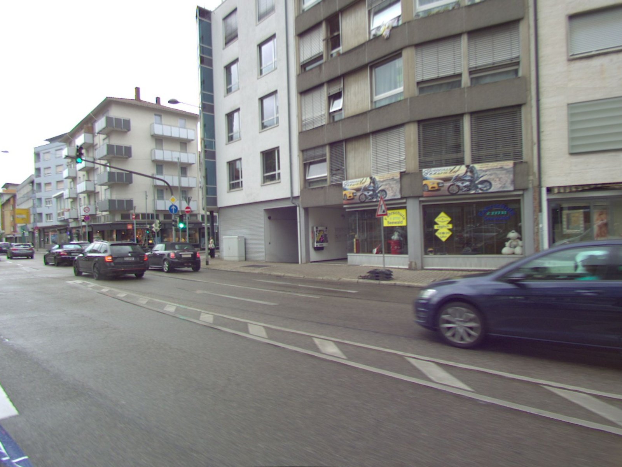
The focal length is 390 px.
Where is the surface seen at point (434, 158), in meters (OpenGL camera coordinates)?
(4.70, 2.80, -15.05)

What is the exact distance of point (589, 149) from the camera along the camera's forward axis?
12799 mm

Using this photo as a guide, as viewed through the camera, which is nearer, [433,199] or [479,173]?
[479,173]

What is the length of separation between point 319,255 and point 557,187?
10.9 meters

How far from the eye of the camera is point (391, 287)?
12520mm

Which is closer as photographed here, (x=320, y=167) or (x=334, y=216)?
(x=320, y=167)

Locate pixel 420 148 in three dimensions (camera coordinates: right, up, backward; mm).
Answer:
(4247, 3224, -15250)

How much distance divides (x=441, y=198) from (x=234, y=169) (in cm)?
1606

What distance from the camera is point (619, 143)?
12.5m

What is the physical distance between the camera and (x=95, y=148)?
45958 millimetres

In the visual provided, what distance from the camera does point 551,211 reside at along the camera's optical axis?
44.1 ft

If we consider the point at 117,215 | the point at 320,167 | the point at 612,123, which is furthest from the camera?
the point at 117,215

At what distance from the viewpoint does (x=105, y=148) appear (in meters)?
39.4

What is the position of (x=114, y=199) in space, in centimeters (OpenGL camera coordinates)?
(-2124, 354, -4101)

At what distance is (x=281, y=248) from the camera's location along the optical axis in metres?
23.2

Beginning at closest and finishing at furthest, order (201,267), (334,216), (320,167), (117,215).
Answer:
1. (201,267)
2. (320,167)
3. (334,216)
4. (117,215)

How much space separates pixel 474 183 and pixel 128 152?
37467 millimetres

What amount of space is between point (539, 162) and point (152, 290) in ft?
43.3

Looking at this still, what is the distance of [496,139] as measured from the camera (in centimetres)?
1451

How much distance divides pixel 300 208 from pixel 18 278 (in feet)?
41.3

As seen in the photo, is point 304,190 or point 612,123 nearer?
point 612,123

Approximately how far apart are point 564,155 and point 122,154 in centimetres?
3983

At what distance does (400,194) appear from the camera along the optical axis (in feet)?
50.7
